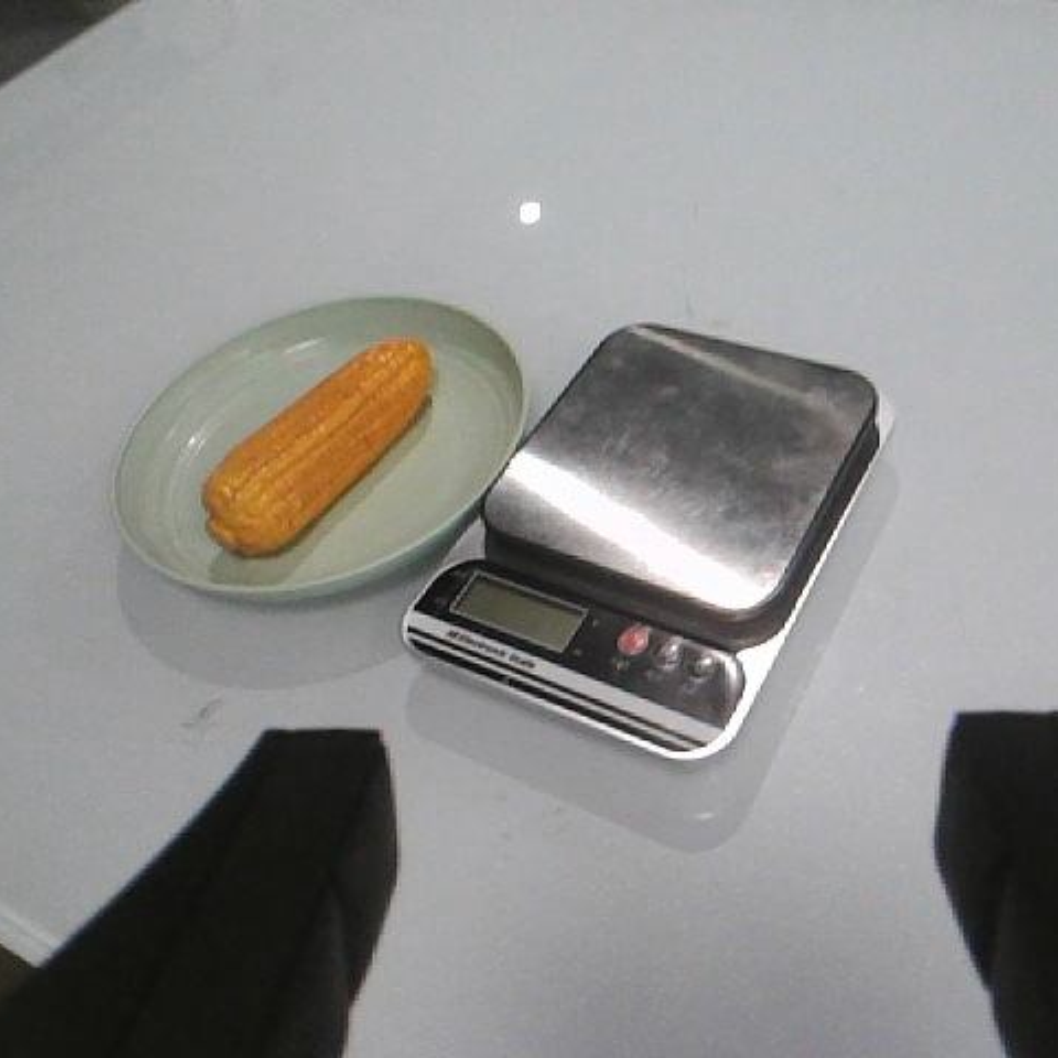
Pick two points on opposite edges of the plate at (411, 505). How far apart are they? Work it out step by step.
Real size ≈ 19.4 cm
Edges: (121, 526), (521, 376)
Size in pixels = sqrt((521 - 121)^2 + (526 - 376)^2) = 427 px
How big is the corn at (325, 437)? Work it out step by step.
Real size ≈ 13.4 cm
Edges: (216, 538), (425, 346)
Size in pixels = sqrt((425 - 216)^2 + (538 - 346)^2) = 284 px
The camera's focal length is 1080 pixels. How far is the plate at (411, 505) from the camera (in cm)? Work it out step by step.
Depth = focal length * real size / size in pixels = 1080 * 19.4 / 427 = 49.1 cm
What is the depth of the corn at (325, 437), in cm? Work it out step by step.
Depth = focal length * real size / size in pixels = 1080 * 13.4 / 284 = 51.0 cm
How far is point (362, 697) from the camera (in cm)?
44.3
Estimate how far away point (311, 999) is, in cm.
8.0
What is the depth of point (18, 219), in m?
0.747
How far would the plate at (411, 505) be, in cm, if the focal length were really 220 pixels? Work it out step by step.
Depth = focal length * real size / size in pixels = 220 * 19.4 / 427 = 10.0 cm
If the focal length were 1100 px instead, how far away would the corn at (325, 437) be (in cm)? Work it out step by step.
Depth = focal length * real size / size in pixels = 1100 * 13.4 / 284 = 51.9 cm
